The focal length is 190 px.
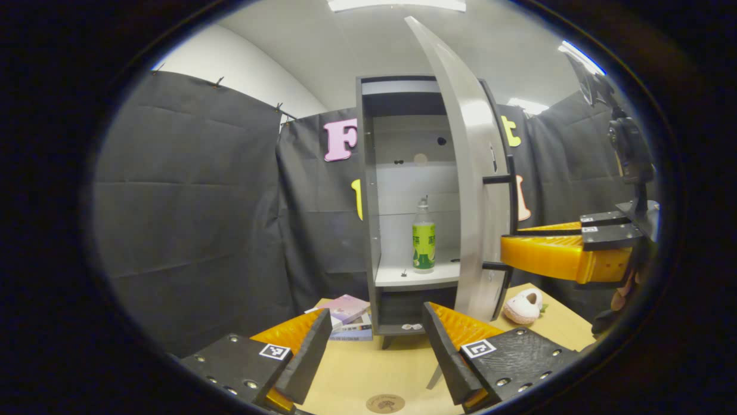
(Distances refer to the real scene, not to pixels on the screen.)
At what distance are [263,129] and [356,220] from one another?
98.0 cm

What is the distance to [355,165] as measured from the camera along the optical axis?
4.005 ft

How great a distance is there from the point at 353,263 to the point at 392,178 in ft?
2.187

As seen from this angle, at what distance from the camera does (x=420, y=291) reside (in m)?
0.708

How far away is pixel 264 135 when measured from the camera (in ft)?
3.618

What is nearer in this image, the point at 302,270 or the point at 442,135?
the point at 442,135

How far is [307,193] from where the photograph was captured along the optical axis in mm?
1198

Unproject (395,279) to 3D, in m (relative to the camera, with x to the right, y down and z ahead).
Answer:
(0.076, 0.236, 0.509)

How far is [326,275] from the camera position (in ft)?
3.752

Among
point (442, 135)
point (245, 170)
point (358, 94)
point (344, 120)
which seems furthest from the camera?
point (344, 120)

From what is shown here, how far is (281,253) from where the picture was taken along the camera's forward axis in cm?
109.7

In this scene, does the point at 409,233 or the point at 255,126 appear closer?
the point at 409,233

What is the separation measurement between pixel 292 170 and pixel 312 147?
0.242 meters

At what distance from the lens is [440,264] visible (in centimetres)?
57.8

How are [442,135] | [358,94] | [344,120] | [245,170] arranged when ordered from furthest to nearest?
[344,120]
[245,170]
[442,135]
[358,94]

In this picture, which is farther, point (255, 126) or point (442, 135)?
point (255, 126)

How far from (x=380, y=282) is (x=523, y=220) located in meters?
1.018

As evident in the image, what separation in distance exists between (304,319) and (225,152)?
3.643ft

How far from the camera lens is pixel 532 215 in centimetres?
87.4

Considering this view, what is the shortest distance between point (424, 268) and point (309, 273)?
89.2 cm

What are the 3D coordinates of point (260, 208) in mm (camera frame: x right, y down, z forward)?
(-654, 8, 1022)

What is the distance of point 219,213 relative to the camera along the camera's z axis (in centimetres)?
75.1

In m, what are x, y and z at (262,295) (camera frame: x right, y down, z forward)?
(-0.617, 0.580, 0.873)
